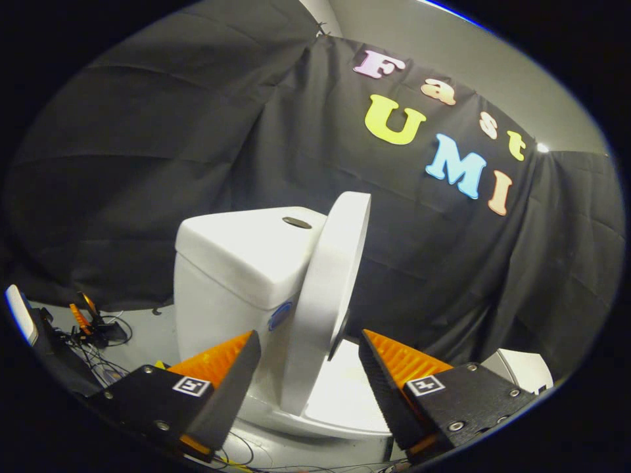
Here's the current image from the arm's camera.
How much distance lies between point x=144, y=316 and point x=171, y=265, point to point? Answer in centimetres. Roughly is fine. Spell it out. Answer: Thirty centimetres
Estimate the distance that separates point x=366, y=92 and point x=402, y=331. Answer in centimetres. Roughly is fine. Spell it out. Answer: One hundred fifty-three centimetres
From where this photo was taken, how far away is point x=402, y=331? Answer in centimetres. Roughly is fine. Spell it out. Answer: One hundred one centimetres
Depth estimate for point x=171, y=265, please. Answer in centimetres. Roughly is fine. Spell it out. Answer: Seventy-nine centimetres
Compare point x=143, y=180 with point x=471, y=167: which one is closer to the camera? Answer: Point x=143, y=180
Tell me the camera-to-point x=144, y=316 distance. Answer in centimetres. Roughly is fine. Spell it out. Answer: Sixty-four centimetres
